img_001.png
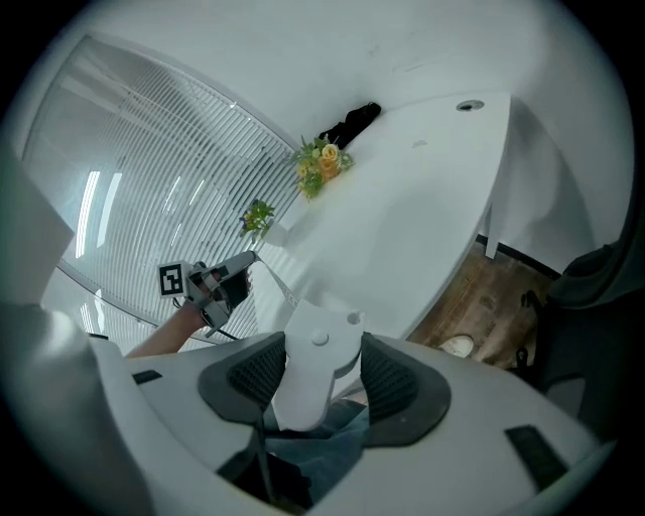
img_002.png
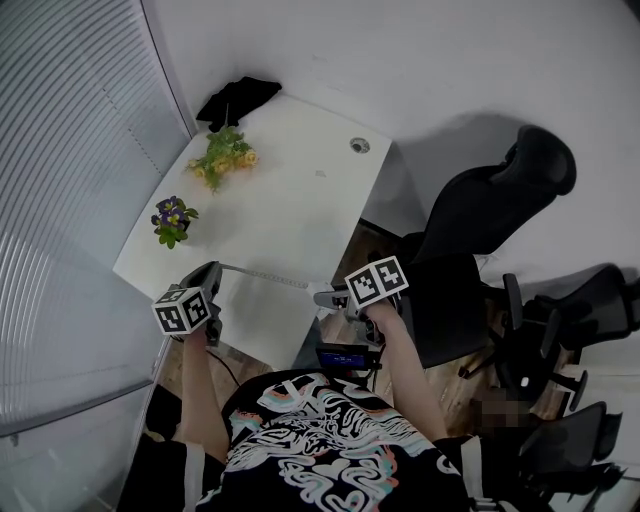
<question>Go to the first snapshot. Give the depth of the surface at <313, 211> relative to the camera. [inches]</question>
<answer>16.3 inches</answer>
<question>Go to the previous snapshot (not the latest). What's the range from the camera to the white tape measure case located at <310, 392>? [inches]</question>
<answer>2.8 inches</answer>
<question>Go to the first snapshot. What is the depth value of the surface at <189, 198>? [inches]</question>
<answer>17.9 inches</answer>
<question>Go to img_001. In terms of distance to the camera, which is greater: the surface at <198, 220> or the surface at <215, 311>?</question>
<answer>the surface at <198, 220></answer>
